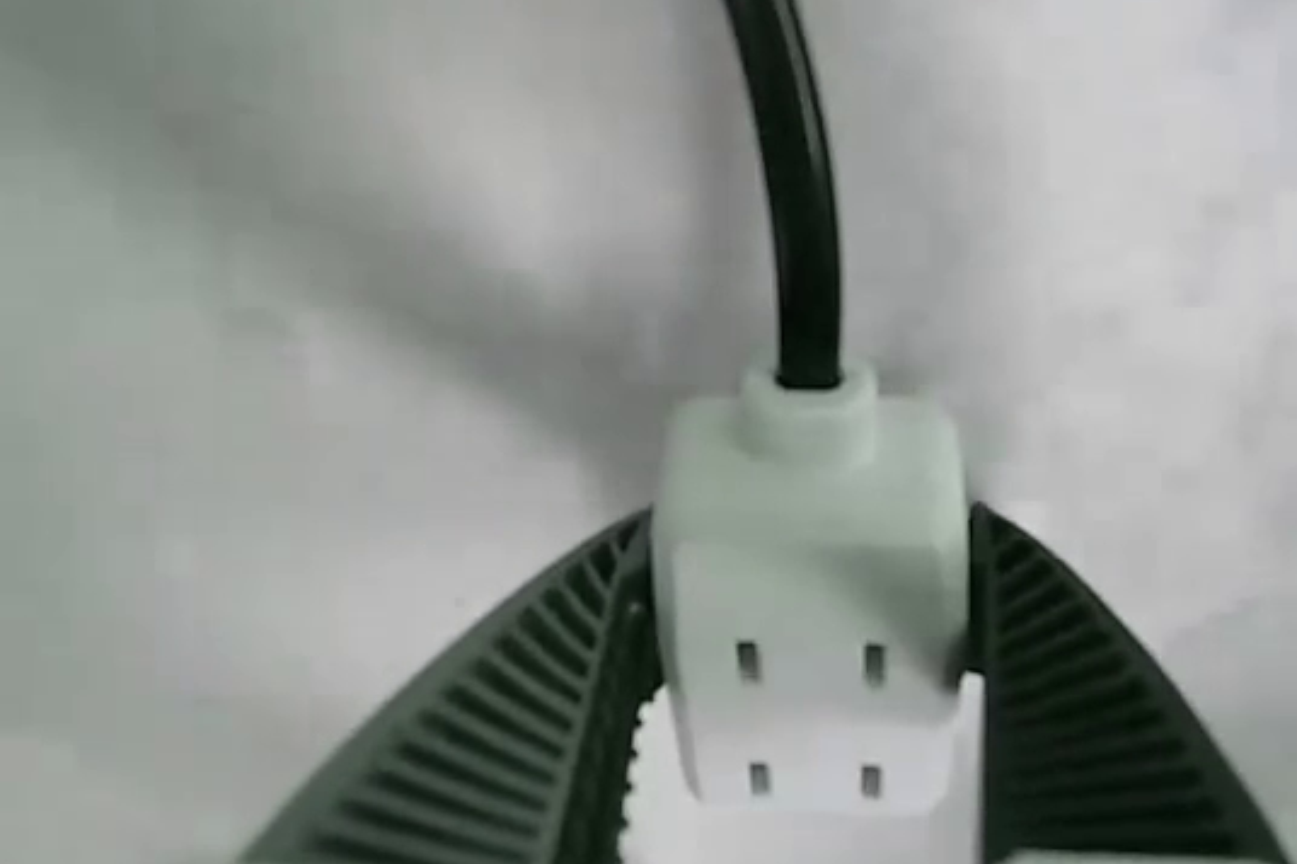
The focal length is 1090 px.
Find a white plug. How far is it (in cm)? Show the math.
Pixel: (809, 526)
Edge pixels: (656, 589), (966, 589)
Size in the image = 966 - 656 = 310 px
Real size: about 3.0 cm
Depth = focal length * real size / size in the image = 1090 * 3.0 / 310 = 10.5 cm
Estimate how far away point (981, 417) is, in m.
0.13
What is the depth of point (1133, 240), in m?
0.11
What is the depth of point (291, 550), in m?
0.16
